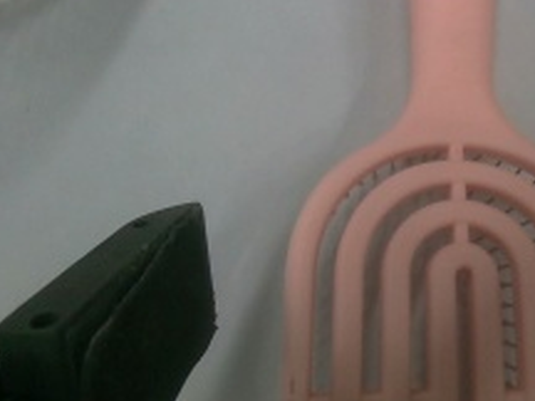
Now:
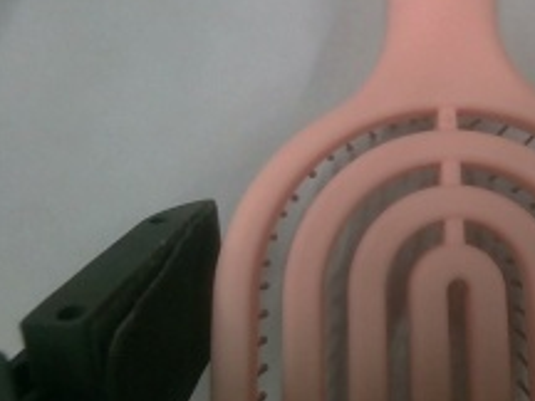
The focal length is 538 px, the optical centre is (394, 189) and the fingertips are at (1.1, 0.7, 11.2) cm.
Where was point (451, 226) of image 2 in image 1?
[459, 229]
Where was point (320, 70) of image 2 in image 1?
[352, 118]
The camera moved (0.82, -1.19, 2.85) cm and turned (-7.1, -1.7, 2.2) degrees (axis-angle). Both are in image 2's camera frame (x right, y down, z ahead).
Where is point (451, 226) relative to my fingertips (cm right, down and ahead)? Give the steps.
Same point in image 1: (459, 229)
Lens distortion: small
Corrected for the turn = (459, 229) rotated by (7.1, 1.7, -2.2) degrees = (475, 159)
Shift in y = 159 - 226 = -67 px
Pixels from centre = 159 - 189 = -30 px
Depth = (focal length · move down - pixels from centre · move ahead) / shift = (538 · (-1.19) - (-30) · 2.85) / (-67) = (-640.22 - (-85.5)) / (-67) = -554.72 / (-67) = 8.3 cm
Right of the camera = (x - centre x) · depth / focal length = (451 - 394) · 8.3 / 538 = 0.9 cm
Down from the camera = (y - centre y) · depth / focal length = (226 - 189) · 8.3 / 538 = 0.6 cm
From the fingertips = (right, down, depth) - fingertips = (0.9, 0.6, 8.3) - (1.1, 0.7, 11.2) = (-0.2, -0.1, -2.9) cm
Is that point where the fingertips would close? maybe
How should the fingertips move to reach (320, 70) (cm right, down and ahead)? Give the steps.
Same point in image 1: (352, 118)
Lens distortion: small
Corrected for the turn = (352, 118) rotated by (7.1, 1.7, -2.2) degrees = (363, 50)
Shift in x = 363 - 320 = 43 px
Pixels from centre = 363 - 394 = -31 px
Depth = (focal length · move right - pixels from centre · move ahead) / shift = (538 · 0.82 - (-31) · 2.85) / 43 = (441.16 - (-88.35)) / 43 = 529.51 / 43 = 12.3 cm
Right of the camera = (x - centre x) · depth / focal length = (320 - 394) · 12.3 / 538 = -1.7 cm
Down from the camera = (y - centre y) · depth / focal length = (70 - 189) · 12.3 / 538 = -2.7 cm
From the fingertips = (right, down, depth) - fingertips = (-1.7, -2.7, 12.3) - (1.1, 0.7, 11.2) = (-2.8, -3.4, 1.1) cm
Is that point where the fingertips would close? no
